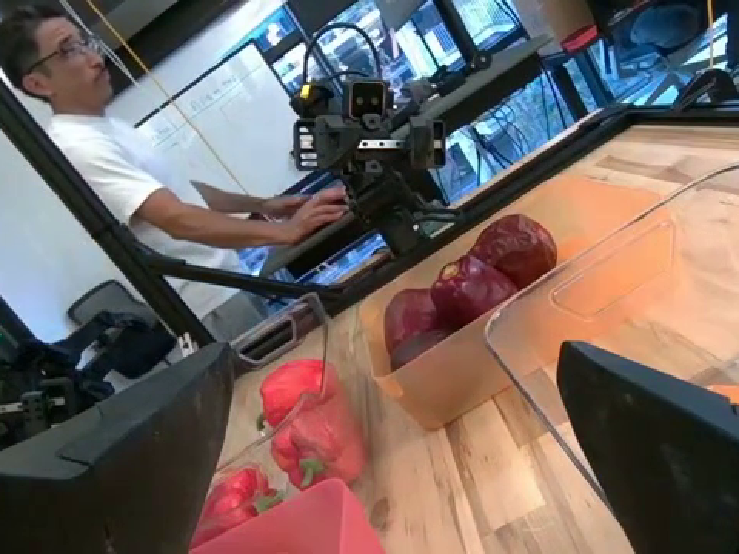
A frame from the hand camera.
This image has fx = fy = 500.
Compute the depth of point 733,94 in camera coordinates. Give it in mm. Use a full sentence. In camera coordinates, point 733,94 has a depth of 613 millimetres.
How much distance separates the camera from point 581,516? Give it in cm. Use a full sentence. The range from the camera to point 581,516 is 26.9 centimetres.
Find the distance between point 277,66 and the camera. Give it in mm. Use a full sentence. Looking through the camera, point 277,66 is about 3315 millimetres away.
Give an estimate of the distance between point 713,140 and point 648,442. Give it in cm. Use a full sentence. The direct distance between point 713,140 and point 648,442 works out to 58.6 centimetres.
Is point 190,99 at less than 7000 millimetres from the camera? Yes
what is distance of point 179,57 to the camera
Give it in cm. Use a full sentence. In camera coordinates, point 179,57 has a depth of 328.1 centimetres.
